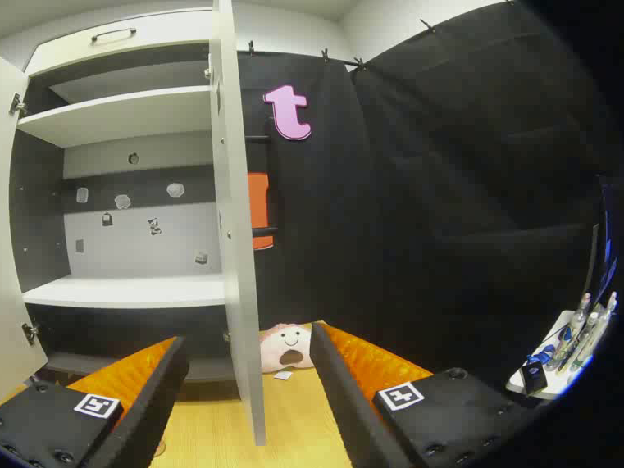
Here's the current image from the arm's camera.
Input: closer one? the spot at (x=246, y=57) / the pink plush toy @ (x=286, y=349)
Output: the pink plush toy @ (x=286, y=349)
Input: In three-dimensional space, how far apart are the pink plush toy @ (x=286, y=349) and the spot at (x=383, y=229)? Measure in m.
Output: 0.756 metres
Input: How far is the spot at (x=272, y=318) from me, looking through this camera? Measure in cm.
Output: 104.5 centimetres
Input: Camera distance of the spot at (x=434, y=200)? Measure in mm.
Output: 978 millimetres
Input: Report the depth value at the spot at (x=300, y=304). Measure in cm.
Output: 108.5 centimetres
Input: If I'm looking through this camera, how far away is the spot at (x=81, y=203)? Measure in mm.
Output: 550 millimetres
